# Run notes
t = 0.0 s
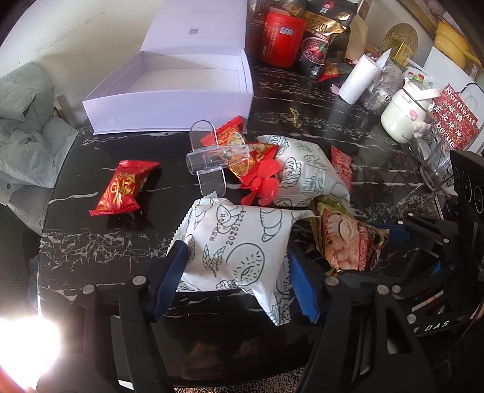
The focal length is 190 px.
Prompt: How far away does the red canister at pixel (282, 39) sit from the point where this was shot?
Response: About 32.3 centimetres from the camera.

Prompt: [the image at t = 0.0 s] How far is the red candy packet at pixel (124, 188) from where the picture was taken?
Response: It's about 14.1 centimetres away.

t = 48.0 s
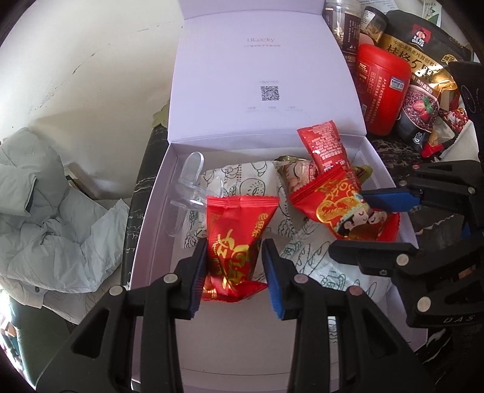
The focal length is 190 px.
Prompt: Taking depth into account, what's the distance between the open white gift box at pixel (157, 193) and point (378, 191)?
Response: Looks like 18.1 centimetres.

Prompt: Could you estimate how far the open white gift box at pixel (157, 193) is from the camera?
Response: Somewhere near 15.6 centimetres.

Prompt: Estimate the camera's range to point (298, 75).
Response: About 17.2 centimetres.

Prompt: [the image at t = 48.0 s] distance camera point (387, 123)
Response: The camera is 22.2 centimetres from point (387, 123).

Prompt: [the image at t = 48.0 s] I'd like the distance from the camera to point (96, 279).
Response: Close to 36.5 centimetres.

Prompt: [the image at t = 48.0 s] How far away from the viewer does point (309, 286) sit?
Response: It's 6.9 centimetres away.

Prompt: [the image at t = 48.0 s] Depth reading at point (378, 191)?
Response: Depth: 10.6 centimetres.

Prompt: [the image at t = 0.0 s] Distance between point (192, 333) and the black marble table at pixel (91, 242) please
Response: Roughly 12.5 centimetres.

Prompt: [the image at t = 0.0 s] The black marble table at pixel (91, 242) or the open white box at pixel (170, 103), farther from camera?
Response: The more distant is the open white box.

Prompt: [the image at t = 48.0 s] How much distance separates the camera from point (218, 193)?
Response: Close to 15.2 centimetres.

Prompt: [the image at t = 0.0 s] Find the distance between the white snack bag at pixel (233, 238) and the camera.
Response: The camera is 10.4 centimetres from the white snack bag at pixel (233, 238).

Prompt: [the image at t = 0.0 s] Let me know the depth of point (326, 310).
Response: I'd say 5.8 centimetres.

